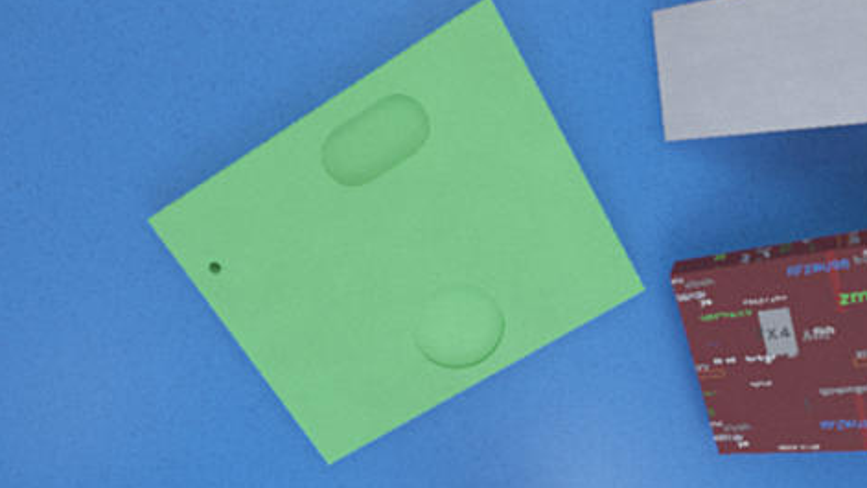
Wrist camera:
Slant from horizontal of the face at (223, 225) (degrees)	0
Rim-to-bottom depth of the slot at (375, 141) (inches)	0.2
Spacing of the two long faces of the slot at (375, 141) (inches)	1.2
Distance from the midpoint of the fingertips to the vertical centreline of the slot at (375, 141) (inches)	2.4
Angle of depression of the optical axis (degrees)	74
